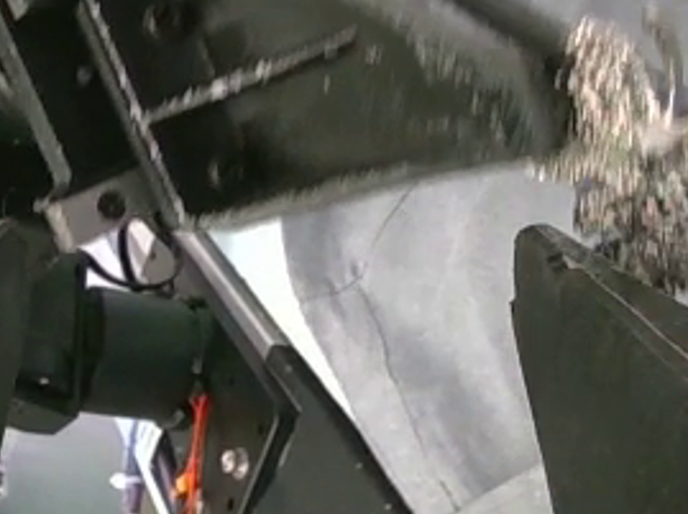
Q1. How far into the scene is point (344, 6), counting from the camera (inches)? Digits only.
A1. 5.8

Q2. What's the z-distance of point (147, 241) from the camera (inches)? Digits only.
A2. 23.9

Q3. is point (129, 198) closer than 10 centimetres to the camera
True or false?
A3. false

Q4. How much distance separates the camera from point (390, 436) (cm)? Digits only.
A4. 36.5

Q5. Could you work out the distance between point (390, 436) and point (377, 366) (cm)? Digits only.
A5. 2.7

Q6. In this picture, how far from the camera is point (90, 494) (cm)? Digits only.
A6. 63.2

